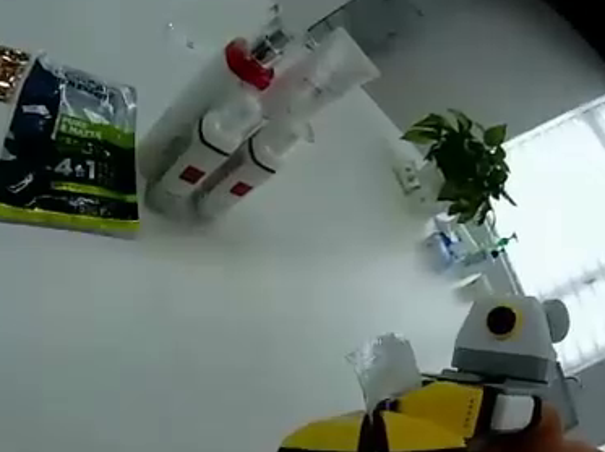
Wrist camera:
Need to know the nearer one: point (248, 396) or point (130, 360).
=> point (130, 360)
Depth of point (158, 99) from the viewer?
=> 313 millimeters
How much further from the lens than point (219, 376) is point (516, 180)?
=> 1825 millimeters
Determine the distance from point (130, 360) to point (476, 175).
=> 952 millimeters
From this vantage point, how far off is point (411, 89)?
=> 2561 millimeters
